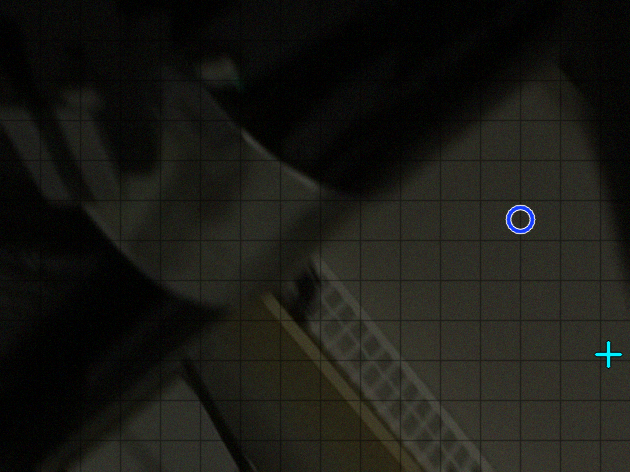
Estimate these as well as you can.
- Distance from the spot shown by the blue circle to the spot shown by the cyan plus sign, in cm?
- Around 9.7 centimetres
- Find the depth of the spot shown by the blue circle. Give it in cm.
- Around 56.4 centimetres
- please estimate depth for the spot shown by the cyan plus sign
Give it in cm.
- Around 57.3 centimetres
